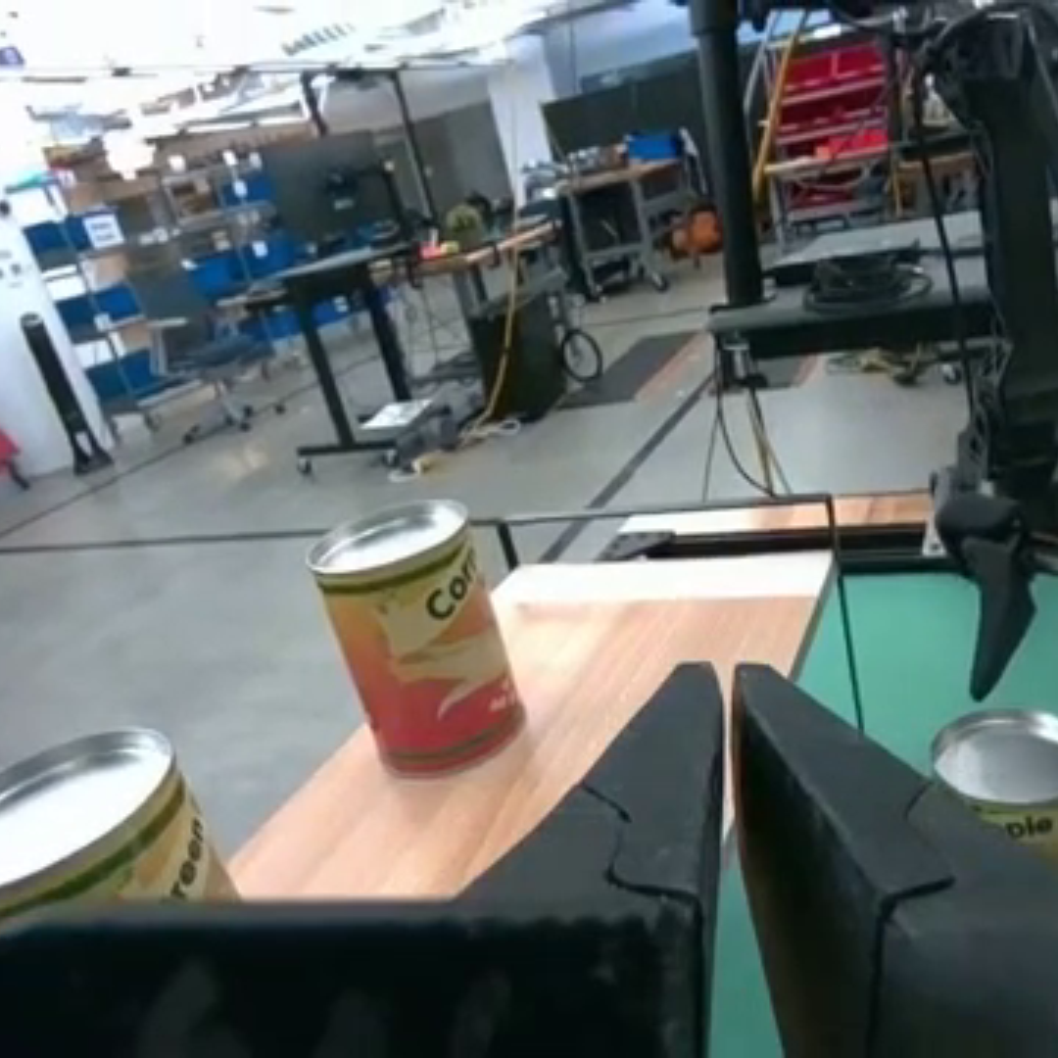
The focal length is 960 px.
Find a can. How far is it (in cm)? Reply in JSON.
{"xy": [398, 562], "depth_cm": 36.4}
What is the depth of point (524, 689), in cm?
44.8
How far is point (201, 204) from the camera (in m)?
5.400
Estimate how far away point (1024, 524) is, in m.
0.484
